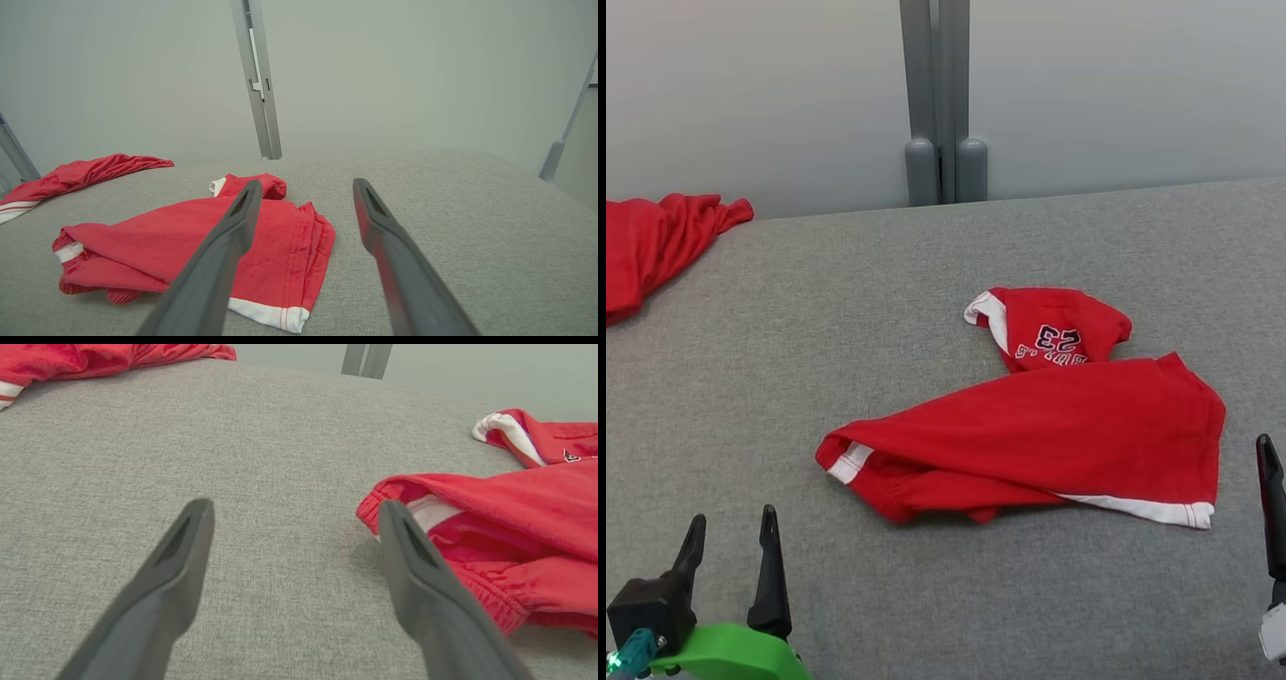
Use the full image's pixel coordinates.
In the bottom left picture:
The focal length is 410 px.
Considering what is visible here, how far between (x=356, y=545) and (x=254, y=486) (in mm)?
72

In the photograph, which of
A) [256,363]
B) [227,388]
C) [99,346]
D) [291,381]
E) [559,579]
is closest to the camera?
[559,579]

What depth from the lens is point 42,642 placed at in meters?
0.168

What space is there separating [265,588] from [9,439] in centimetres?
19.8

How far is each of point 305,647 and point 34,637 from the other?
0.114m

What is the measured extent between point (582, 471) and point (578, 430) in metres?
0.141

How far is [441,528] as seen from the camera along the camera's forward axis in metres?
0.204

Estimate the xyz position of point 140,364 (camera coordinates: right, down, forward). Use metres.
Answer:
(-0.143, -0.134, 0.359)

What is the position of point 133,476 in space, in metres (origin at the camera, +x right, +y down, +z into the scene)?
(-0.100, -0.022, 0.245)

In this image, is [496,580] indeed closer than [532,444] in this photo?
Yes

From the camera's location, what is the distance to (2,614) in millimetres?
172

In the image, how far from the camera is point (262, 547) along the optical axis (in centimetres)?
21.9

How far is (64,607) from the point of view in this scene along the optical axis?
0.179 meters

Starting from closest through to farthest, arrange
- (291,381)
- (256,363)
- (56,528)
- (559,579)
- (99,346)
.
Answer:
(559,579) < (56,528) < (99,346) < (291,381) < (256,363)

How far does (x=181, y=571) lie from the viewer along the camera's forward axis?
81 mm

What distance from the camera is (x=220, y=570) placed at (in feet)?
0.673

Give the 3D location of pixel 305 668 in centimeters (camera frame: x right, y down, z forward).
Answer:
(0.3, 6.6, 17.9)

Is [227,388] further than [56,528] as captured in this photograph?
Yes

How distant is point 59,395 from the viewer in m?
0.303

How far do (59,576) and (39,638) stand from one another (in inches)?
1.20

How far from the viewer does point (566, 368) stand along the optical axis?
0.751 meters

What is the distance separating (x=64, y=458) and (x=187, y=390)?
0.125 meters
